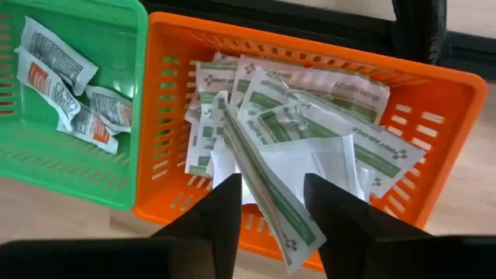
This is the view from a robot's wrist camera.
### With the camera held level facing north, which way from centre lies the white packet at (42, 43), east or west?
west

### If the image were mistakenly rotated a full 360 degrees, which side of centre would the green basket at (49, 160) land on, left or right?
left

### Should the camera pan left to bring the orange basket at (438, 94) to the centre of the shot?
no

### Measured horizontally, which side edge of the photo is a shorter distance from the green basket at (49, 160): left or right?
left

